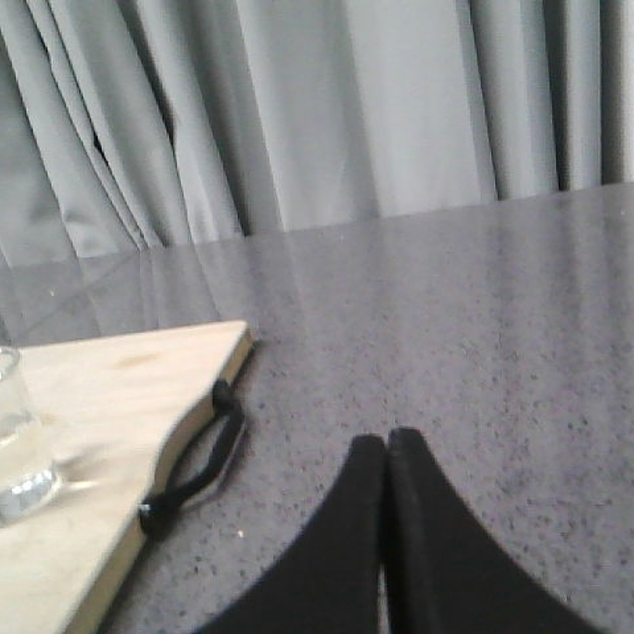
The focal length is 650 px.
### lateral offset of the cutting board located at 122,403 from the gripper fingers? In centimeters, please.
From here, 14.1cm left.

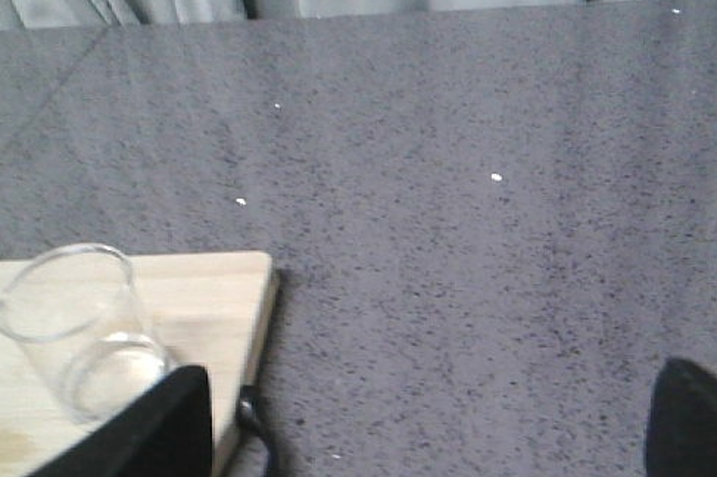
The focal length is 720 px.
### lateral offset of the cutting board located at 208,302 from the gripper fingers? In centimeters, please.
From here, 10.7cm left.

